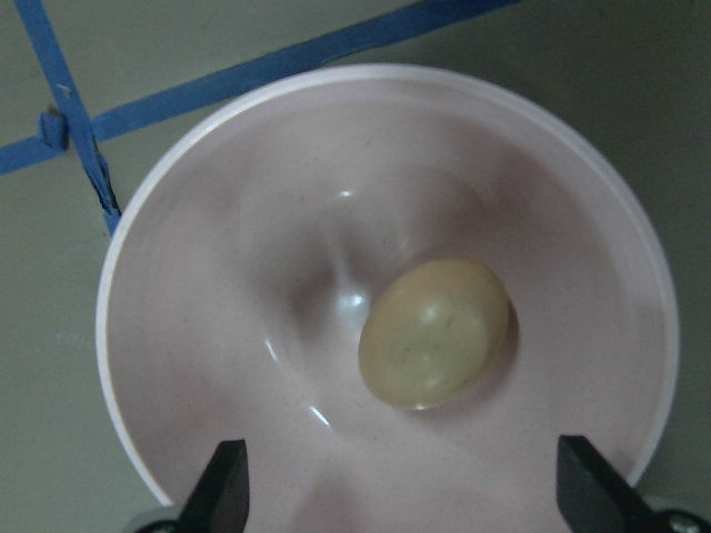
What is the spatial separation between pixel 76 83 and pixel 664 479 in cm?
27.9

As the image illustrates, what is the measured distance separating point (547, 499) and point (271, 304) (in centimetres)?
11.3

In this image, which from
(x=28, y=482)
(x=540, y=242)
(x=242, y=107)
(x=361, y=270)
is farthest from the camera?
(x=28, y=482)

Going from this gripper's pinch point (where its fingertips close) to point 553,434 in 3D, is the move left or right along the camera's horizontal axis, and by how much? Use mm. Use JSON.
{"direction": "right", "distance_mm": 51}

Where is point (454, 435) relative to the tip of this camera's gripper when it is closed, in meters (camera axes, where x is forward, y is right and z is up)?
(0.031, 0.023, -0.005)

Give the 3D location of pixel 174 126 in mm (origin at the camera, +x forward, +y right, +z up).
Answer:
(190, -69, 52)

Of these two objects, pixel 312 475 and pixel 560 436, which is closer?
pixel 560 436

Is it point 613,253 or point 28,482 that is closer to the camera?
point 613,253

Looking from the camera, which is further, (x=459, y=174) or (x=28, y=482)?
(x=28, y=482)

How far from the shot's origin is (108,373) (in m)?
0.140

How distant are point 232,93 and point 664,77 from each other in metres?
0.151

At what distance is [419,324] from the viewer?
0.525ft

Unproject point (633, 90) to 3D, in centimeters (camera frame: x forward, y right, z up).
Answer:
(17.8, 9.5, 6.1)

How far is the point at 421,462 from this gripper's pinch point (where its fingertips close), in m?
0.035

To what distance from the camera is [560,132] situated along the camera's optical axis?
0.120 metres

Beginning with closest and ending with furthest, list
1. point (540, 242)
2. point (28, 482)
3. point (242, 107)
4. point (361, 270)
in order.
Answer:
1. point (242, 107)
2. point (540, 242)
3. point (361, 270)
4. point (28, 482)

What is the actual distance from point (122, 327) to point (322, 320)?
0.245ft

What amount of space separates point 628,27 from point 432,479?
17.1cm

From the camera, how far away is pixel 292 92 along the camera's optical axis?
0.408 feet

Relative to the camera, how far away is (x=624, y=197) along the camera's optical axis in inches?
4.88

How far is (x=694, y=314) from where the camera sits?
0.196m

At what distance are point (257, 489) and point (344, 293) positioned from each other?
0.244ft

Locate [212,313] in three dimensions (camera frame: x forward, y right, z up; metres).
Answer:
(0.178, -0.051, -0.017)

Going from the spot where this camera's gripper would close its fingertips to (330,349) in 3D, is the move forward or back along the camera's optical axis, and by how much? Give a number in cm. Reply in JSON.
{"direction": "forward", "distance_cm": 4.0}

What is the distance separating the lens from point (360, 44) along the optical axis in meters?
0.180

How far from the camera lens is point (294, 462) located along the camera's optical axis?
186 millimetres

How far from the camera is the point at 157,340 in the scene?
0.515ft
